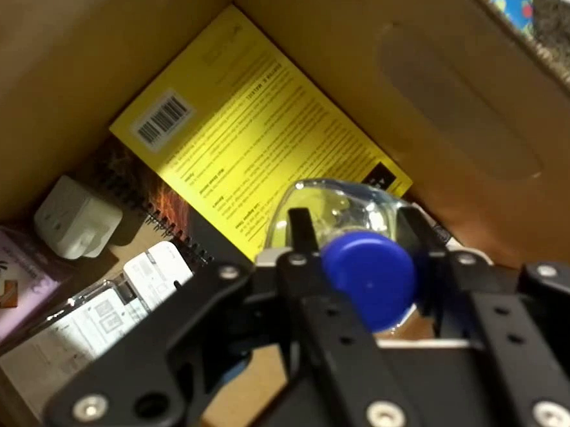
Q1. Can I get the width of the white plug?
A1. Approx. 0.056 meters

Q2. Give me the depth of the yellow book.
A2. Approx. 0.367 meters

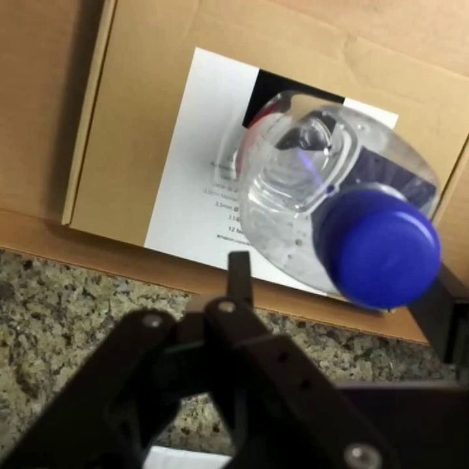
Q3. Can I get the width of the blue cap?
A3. Approx. 0.029 meters

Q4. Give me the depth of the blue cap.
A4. Approx. 0.122 meters

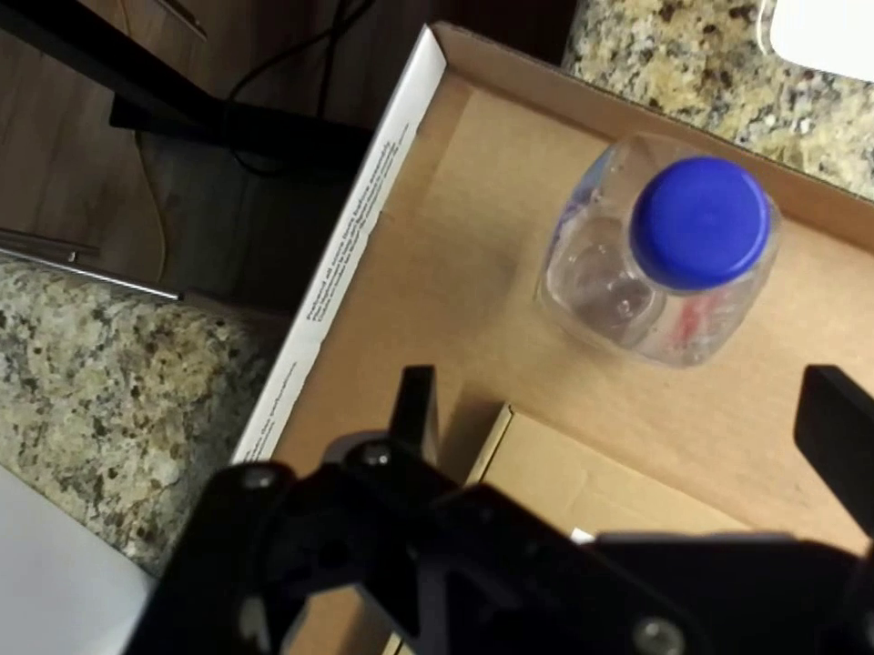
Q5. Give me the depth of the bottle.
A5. Approx. 0.149 meters

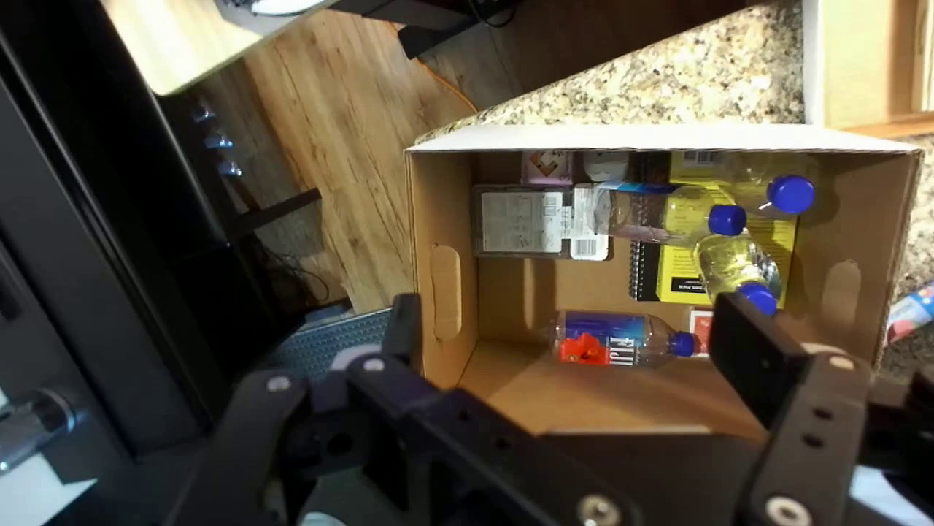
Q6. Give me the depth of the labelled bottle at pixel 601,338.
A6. Approx. 0.682 meters

